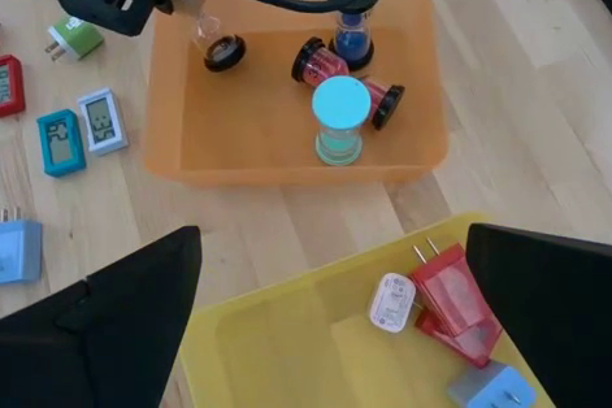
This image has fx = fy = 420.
After a horizontal flip of the picture, which one should I tell a viewer is the rightmost, the teal timer at (339,116) or the green plug at (78,37)?
(A) the green plug
(B) the teal timer
(A) the green plug
Pulling the green plug at (78,37) to centre it in the picture: is the trailing edge its left or right side?
(A) left
(B) right
(A) left
In pixel coordinates with the origin at the top-left and y increasing downward, which has the larger y value: the white plug at (391,303) or the green plug at (78,37)?
(A) the green plug
(B) the white plug
(B) the white plug
After applying np.flipud to the image, which would appear lower, the white plug at (391,303) or the teal timer at (339,116)?
(A) the white plug
(B) the teal timer
(B) the teal timer
